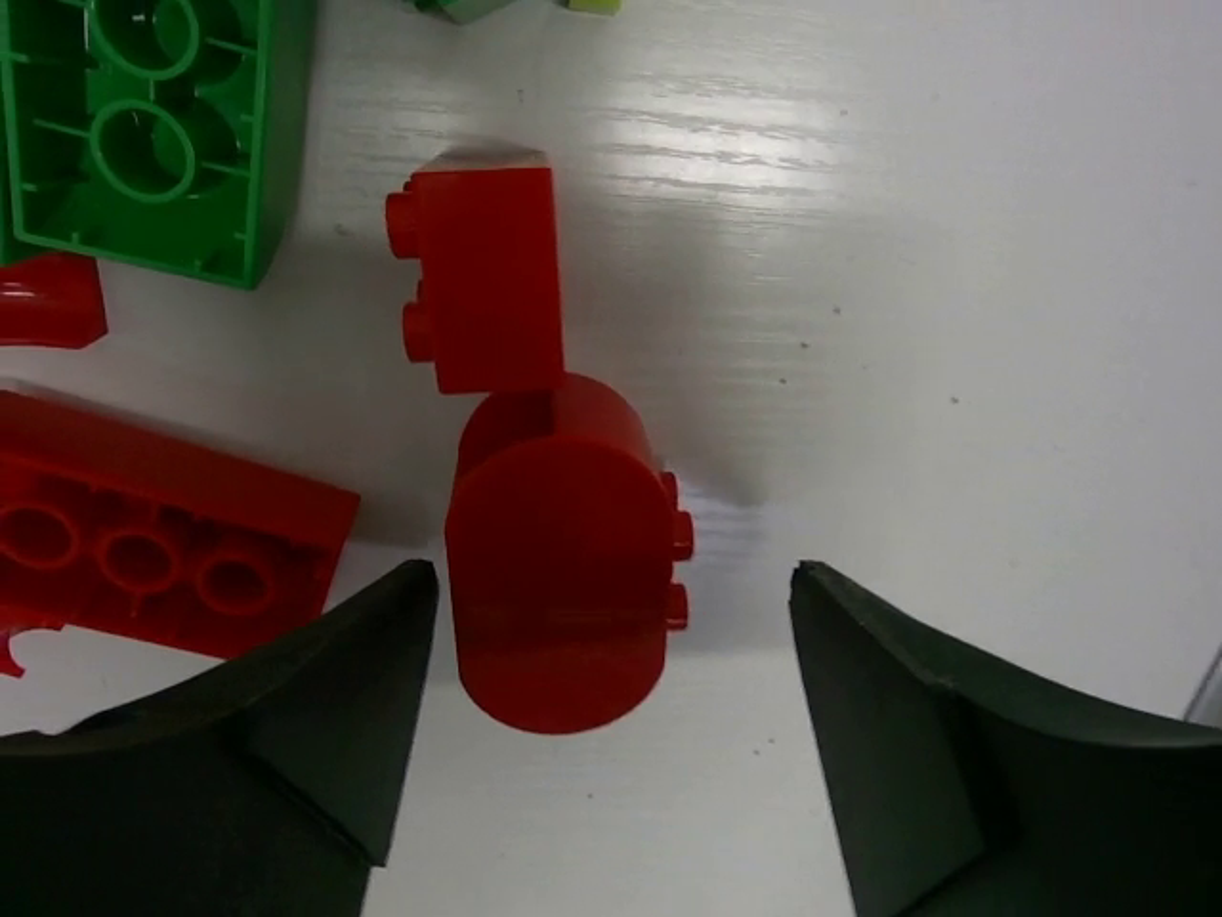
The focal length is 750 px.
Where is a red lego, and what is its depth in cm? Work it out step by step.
Pixel: (478, 220)
Edges: (467, 161), (482, 392)
Size in pixels = √((482 − 467)² + (392 − 161)²) = 231 px
Actual size ≈ 3.2 cm
Depth = focal length × actual size / size in pixels = 750 × 3.2 / 231 = 10.4 cm
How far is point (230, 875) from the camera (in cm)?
7.2
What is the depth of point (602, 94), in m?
0.124
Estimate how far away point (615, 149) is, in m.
0.128
